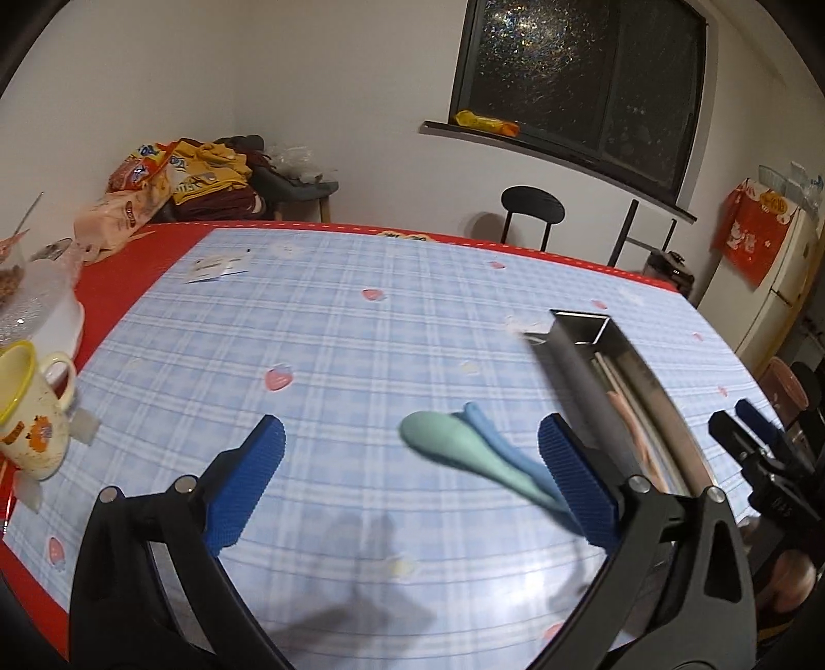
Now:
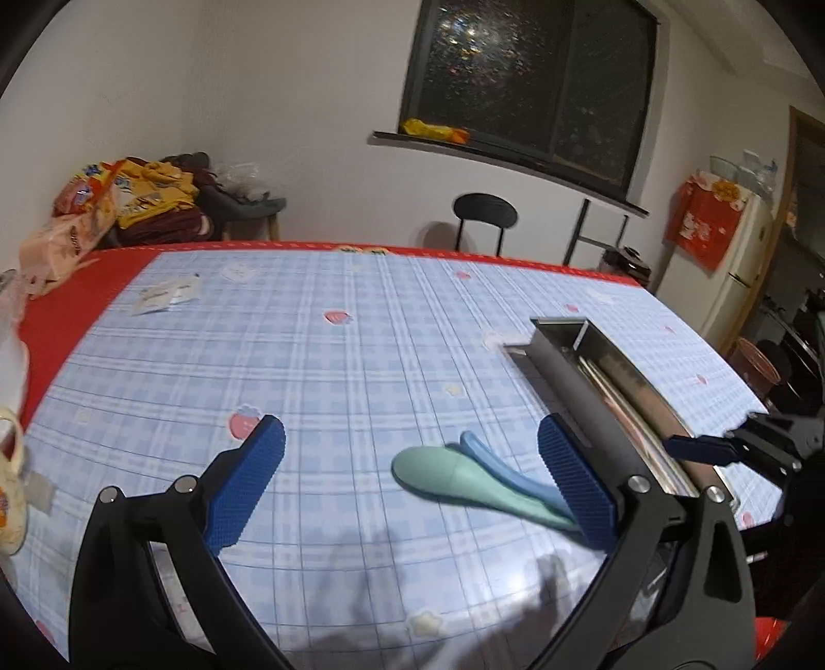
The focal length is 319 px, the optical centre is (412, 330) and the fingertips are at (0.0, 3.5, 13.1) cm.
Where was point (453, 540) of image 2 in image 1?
[442, 496]
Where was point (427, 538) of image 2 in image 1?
[419, 491]
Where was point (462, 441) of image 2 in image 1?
[465, 411]
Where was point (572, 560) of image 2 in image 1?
[551, 538]
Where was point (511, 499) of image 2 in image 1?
[502, 469]
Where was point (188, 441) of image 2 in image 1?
[227, 389]
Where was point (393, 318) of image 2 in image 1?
[424, 299]
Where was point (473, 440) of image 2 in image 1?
[475, 412]
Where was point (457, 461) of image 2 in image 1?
[459, 428]
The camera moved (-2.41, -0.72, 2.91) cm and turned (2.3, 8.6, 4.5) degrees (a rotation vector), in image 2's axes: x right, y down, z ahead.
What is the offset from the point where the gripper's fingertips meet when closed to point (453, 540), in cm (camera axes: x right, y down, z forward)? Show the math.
In image 1: (442, 496)
Lens distortion: large, but it has little effect on this depth
With the camera's turn undone = (442, 496) rotated by (-2.3, -8.6, -4.5) degrees = (408, 511)
Shift in x = 408 − 453 = -45 px
Pixels from centre = 408 − 412 = -4 px
Depth = (focal length × move right − pixels from centre × move ahead) ÷ shift = (319 × (-2.41) − (-4) × 2.91) ÷ (-45) = (-768.79 − (-11.64)) ÷ (-45) = -757.15 ÷ (-45) = 16.8 cm
Right of the camera ≈ 2.6 cm
Down from the camera ≈ 13.2 cm
Offset = (right, down, depth) − fingertips = (2.6, 13.2, 16.8) − (0.0, 3.5, 13.1) = (2.6, 9.7, 3.7) cm
Between the fingers? no
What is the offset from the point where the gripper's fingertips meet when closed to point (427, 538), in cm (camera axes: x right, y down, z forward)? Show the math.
In image 1: (419, 491)
Lens distortion: large, but it has little effect on this depth
With the camera's turn undone = (419, 491) rotated by (-2.3, -8.6, -4.5) degrees = (384, 509)
Shift in x = 384 − 427 = -43 px
Pixels from centre = 384 − 412 = -28 px
Depth = (focal length × move right − pixels from centre × move ahead) ÷ shift = (319 × (-2.41) − (-28) × 2.91) ÷ (-43) = (-768.79 − (-81.48)) ÷ (-43) = -687.31 ÷ (-43) = 16.0 cm
Right of the camera ≈ 0.9 cm
Down from the camera ≈ 12.3 cm
Offset = (right, down, depth) − fingertips = (0.9, 12.3, 16.0) − (0.0, 3.5, 13.1) = (0.9, 8.8, 2.9) cm
Between the fingers? no
